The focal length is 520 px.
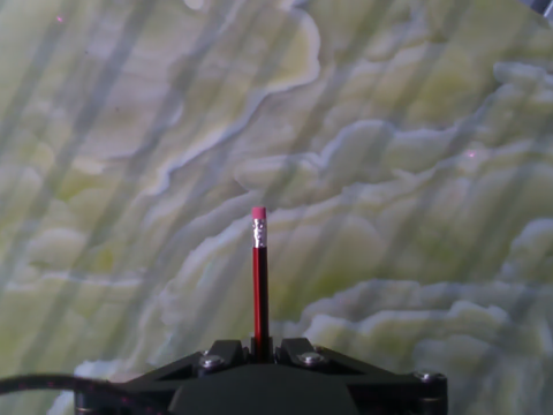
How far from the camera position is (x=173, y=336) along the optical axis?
0.318m

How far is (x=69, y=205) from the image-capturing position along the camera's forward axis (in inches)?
12.37

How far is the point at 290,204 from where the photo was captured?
1.018ft

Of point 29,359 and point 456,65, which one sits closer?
point 456,65

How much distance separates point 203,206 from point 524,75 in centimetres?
20.1

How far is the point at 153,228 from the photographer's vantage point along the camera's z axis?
31.4cm

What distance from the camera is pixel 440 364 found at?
31.5cm

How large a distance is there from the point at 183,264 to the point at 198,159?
0.064 metres

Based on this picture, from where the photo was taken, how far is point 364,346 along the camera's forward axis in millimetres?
315

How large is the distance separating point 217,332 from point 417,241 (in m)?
0.132

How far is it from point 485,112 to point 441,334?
13.3 centimetres

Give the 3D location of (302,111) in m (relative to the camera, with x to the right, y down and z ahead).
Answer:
(0.015, -0.057, 0.306)

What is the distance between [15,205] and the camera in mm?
315

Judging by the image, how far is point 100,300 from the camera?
1.043 feet

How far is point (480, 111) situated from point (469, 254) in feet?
0.274

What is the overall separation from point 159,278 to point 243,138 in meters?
0.099

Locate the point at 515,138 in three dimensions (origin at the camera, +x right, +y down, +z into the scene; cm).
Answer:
(13.8, -4.0, 30.3)

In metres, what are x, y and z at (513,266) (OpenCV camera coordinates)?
(0.139, 0.035, 0.309)

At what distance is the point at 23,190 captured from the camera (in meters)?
0.314
